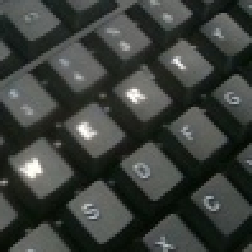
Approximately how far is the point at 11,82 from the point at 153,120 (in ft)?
0.141

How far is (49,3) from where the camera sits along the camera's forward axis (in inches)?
7.03

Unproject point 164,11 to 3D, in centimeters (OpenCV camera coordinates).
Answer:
(1.2, -3.7, 18.0)

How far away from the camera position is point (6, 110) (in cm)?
15.4

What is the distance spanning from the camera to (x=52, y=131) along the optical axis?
6.20 inches

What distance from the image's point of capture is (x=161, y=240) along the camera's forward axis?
0.146 m

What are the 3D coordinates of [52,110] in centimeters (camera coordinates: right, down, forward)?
(-2.1, -0.4, 15.6)

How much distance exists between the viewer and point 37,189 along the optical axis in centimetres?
14.5

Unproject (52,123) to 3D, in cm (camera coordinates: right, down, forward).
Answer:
(-2.2, -0.1, 15.8)

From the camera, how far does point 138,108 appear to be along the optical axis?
16.2 cm

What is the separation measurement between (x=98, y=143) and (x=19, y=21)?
4.7cm

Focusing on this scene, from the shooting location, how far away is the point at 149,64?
0.576 ft

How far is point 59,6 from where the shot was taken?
0.579 ft

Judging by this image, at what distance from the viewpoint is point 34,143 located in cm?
15.1

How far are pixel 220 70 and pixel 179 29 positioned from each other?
0.018 meters
